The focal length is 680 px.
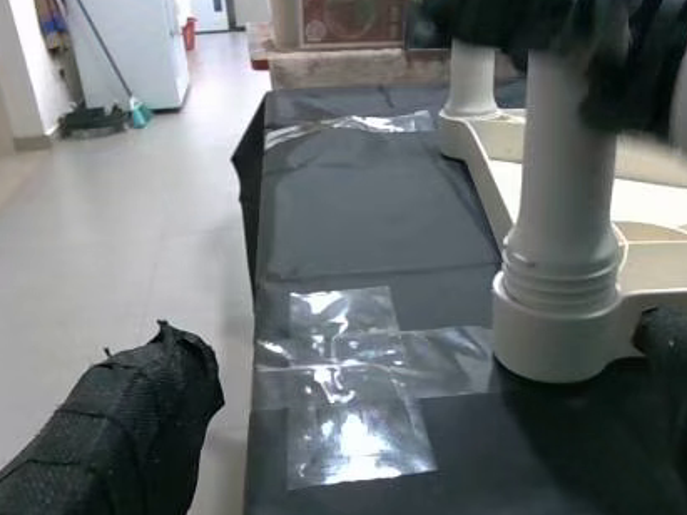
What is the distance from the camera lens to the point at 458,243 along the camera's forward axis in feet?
1.452

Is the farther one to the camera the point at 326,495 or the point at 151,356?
the point at 326,495

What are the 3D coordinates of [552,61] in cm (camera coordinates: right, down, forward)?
(7.6, -7.1, 24.5)

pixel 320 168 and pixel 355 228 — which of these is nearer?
pixel 355 228

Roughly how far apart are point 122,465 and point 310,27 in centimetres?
121.5

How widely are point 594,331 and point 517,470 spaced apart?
0.072m

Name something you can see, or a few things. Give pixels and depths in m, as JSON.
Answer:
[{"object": "socket", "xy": [559, 325], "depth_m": 0.281}]

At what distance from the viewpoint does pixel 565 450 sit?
0.260 m

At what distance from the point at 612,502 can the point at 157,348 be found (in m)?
0.203

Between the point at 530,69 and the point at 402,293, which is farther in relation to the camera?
the point at 402,293

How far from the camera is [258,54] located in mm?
1228

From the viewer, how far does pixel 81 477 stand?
0.066 meters

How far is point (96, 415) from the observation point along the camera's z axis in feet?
0.243

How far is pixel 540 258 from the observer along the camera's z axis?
0.278 meters

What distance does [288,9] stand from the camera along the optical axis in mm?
1209

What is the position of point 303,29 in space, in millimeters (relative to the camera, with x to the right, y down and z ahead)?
(-71, -400, 1210)

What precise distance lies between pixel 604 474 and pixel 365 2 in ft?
3.564

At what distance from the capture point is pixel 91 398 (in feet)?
0.254
